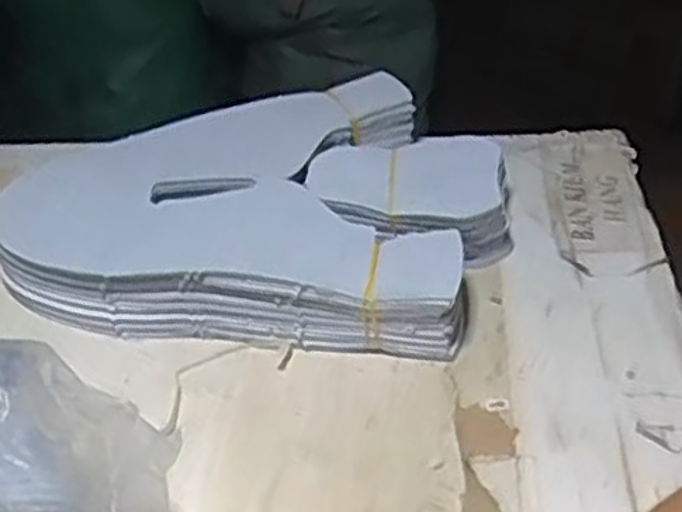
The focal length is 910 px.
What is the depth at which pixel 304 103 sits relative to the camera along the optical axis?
2.046ft

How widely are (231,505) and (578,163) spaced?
1.109 feet

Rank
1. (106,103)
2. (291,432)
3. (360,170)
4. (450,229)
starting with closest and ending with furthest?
(291,432) < (450,229) < (360,170) < (106,103)

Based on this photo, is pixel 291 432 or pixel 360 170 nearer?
pixel 291 432

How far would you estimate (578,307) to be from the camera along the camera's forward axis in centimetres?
49.1

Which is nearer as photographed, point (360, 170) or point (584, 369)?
point (584, 369)

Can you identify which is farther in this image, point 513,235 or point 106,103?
point 106,103

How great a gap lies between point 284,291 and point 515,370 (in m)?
0.122

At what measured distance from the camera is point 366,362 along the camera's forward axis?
1.550ft

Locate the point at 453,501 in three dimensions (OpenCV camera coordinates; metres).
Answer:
(0.049, 0.107, 0.400)

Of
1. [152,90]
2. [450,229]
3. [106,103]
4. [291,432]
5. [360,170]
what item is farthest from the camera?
[152,90]

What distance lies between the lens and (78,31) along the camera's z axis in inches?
74.44

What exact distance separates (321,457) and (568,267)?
19.2 centimetres

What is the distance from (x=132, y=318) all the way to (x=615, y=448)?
25.6 cm

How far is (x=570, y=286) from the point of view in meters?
0.509

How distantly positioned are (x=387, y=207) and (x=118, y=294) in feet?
0.513

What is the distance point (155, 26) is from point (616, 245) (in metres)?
1.562

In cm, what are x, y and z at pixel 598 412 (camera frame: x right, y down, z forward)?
(11.9, 7.3, 42.8)

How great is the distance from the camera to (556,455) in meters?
0.410

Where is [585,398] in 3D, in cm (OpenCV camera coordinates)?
(11.6, 6.7, 43.5)

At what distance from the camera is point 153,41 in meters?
1.952

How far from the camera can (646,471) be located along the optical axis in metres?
0.405

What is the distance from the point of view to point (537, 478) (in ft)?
1.317
